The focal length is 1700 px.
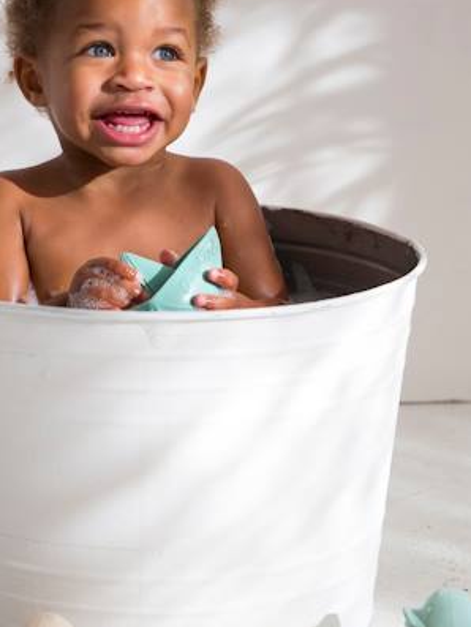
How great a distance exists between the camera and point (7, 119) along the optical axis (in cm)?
212

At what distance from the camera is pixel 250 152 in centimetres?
217

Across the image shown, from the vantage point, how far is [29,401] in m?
1.32

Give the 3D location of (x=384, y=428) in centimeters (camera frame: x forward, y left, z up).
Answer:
(146, -13, -10)

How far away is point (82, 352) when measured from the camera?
4.23 ft

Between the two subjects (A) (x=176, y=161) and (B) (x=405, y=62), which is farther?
(B) (x=405, y=62)

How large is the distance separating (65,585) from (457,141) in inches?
40.0

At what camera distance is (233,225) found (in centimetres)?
162

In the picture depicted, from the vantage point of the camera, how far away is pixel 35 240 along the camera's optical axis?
158cm

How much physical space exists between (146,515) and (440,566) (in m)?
0.45

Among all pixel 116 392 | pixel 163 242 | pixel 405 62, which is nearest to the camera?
pixel 116 392

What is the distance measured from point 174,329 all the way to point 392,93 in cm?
96

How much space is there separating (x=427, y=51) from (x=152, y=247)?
27.8 inches

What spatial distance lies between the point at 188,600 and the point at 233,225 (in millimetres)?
406

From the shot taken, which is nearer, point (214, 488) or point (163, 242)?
point (214, 488)

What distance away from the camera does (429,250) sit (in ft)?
7.24

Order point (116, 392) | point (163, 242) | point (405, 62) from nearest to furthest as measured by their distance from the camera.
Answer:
point (116, 392) → point (163, 242) → point (405, 62)

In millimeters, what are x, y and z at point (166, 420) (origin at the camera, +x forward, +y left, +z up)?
(1311, 53, -83)

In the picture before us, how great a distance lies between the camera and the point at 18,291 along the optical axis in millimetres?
1563

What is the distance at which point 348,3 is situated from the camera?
213cm

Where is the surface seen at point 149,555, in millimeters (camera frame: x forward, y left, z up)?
(1343, 68, -192)

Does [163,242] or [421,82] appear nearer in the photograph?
[163,242]

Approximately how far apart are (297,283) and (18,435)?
49cm
